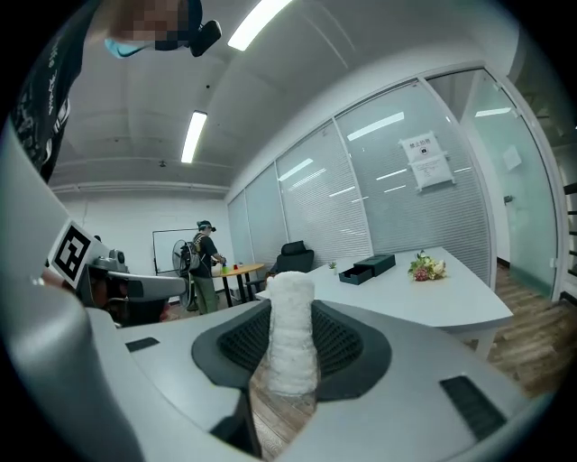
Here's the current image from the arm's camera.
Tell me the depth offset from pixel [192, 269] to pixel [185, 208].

1.58m more distance.

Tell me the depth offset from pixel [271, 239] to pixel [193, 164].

0.68m more distance.

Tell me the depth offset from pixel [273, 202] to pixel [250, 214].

0.59m more distance.

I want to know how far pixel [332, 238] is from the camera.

Around 1.52m.

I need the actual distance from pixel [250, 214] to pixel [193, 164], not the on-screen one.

roughly 2.31m

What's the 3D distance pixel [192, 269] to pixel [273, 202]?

Around 1.57m.

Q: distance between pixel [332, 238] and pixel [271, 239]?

I get 1.14m.

